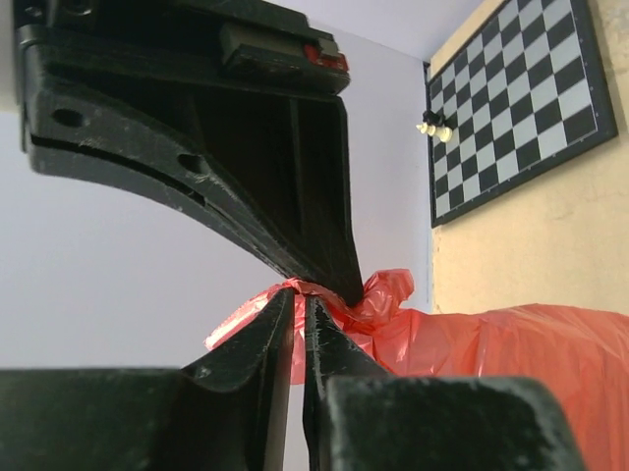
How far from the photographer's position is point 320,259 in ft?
0.464

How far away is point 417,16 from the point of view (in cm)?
76.2

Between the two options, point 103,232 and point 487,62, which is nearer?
point 103,232

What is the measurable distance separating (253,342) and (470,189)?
22.55 inches

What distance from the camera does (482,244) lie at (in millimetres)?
583

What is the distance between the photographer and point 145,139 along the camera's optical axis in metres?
0.108

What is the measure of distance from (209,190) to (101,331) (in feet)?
1.638

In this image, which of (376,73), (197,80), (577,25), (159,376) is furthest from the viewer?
(376,73)

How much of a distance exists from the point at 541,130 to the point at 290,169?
18.48 inches

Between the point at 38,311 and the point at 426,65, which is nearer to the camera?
the point at 38,311

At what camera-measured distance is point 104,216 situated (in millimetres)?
556

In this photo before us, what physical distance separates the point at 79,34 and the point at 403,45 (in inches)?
34.11

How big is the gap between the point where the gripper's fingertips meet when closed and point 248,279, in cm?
47.9

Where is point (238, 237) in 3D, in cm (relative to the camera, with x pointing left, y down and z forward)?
(3.0, 0.0, 14.0)

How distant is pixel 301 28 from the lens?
0.425 ft

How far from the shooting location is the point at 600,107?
417 millimetres

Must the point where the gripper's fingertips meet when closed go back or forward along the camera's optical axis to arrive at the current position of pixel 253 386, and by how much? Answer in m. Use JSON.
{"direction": "back", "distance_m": 0.084}

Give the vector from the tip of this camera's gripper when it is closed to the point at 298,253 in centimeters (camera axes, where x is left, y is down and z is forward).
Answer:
(0.0, -1.9, -1.2)

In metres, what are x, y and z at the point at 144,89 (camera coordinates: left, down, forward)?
(0.050, -0.042, 0.108)

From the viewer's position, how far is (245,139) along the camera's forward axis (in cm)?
13.5

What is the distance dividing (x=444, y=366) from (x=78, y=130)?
14.6cm

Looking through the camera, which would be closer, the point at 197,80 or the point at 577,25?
the point at 197,80

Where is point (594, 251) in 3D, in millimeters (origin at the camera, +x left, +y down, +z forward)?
(-301, 14, 417)

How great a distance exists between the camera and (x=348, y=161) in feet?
0.493

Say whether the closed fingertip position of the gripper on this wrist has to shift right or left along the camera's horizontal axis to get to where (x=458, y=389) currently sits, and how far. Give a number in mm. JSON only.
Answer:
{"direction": "right", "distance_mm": 20}

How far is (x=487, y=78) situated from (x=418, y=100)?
24.0cm

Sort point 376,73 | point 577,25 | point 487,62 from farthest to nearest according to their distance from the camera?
1. point 376,73
2. point 487,62
3. point 577,25
